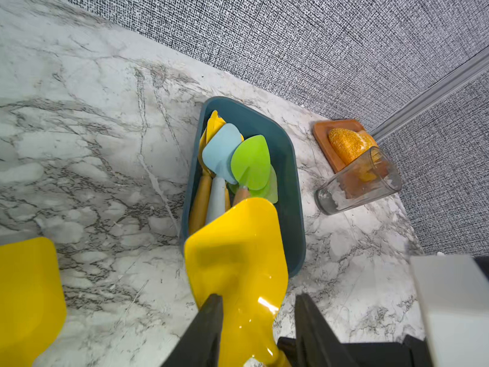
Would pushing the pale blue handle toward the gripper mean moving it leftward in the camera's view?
No

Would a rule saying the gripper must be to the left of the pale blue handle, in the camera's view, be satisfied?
No

